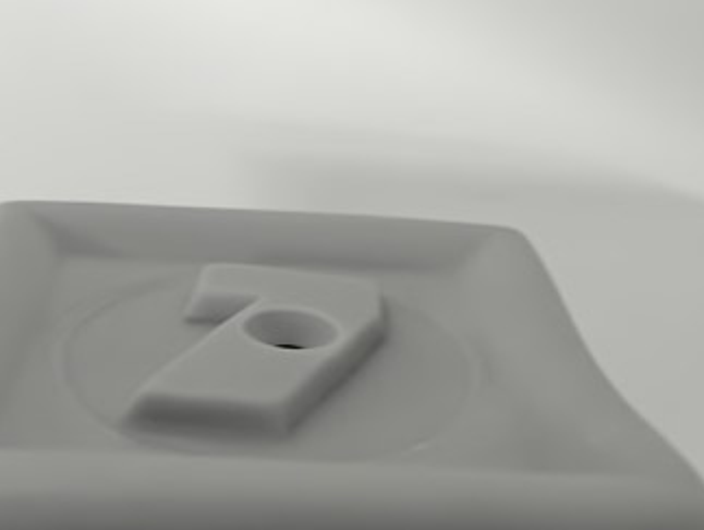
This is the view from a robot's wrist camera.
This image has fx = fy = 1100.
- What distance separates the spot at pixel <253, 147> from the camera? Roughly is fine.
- roughly 0.15 metres
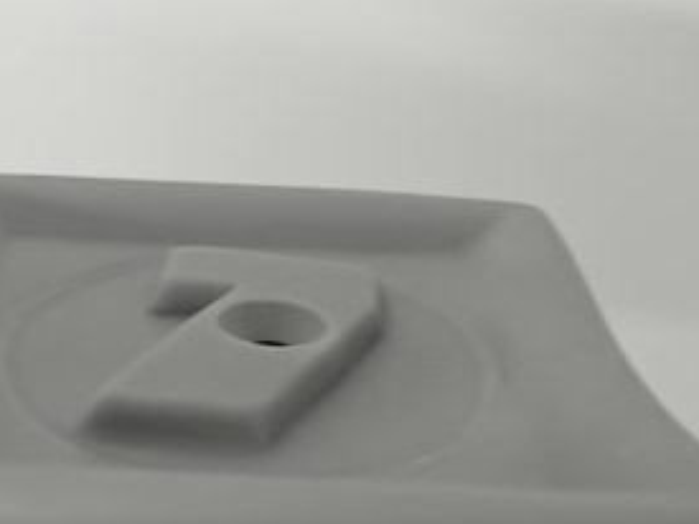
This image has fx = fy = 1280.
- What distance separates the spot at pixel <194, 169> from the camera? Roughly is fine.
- roughly 0.24 metres
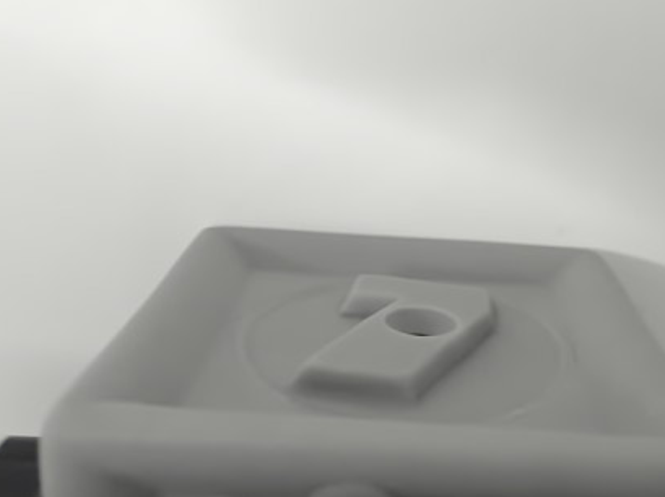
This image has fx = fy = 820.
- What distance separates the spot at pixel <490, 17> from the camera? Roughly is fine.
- roughly 0.10 metres
